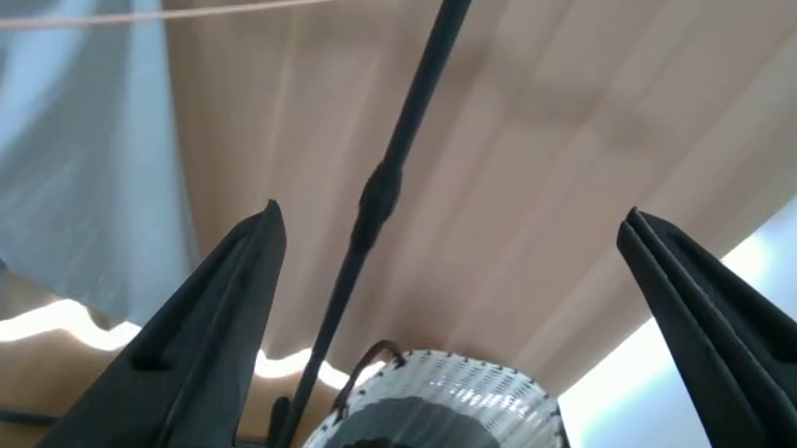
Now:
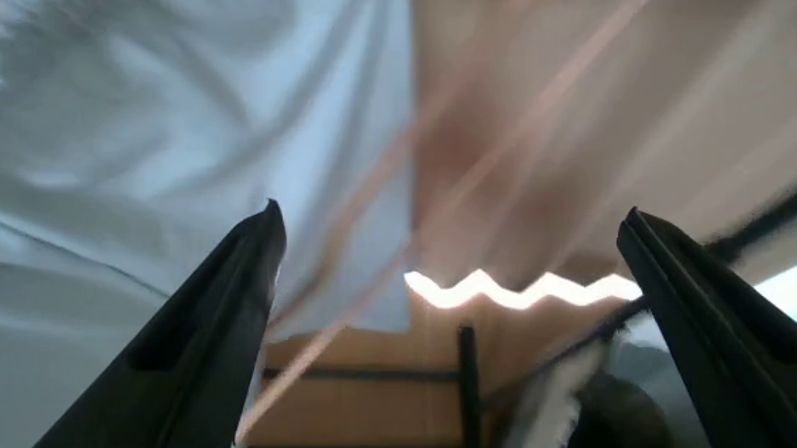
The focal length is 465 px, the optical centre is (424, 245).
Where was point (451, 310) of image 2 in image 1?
[271, 379]
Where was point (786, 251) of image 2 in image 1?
[584, 347]
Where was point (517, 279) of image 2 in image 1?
[345, 354]
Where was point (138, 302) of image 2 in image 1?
out of view
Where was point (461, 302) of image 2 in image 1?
[284, 373]
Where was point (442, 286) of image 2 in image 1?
[267, 353]
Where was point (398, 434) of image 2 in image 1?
out of view
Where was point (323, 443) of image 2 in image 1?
out of view
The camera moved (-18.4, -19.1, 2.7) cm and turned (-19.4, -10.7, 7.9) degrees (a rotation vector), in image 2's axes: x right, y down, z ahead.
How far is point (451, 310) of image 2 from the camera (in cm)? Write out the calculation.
In image 1: (271, 379)
Lens distortion: small
Corrected for the turn = (271, 379) rotated by (19.4, 10.7, -7.9) degrees = (375, 228)
Disparity in y = 228 - 310 = -82 px
Pixels from centre = 228 - 245 = -17 px
Depth = (focal length * move down - pixels from centre * move ahead) / disparity = (465 * (-19.1) - (-17) * 2.7) / (-82) = (-8881.5 - (-45.9)) / (-82) = -8835.6 / (-82) = 107.8 cm
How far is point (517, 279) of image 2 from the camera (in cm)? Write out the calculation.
In image 1: (345, 354)
Lens distortion: small
Corrected for the turn = (345, 354) rotated by (19.4, 10.7, -7.9) degrees = (438, 198)
Disparity in y = 198 - 279 = -81 px
Pixels from centre = 198 - 245 = -47 px
Depth = (focal length * move down - pixels from centre * move ahead) / disparity = (465 * (-19.1) - (-47) * 2.7) / (-81) = (-8881.5 - (-126.9)) / (-81) = -8754.6 / (-81) = 108.1 cm
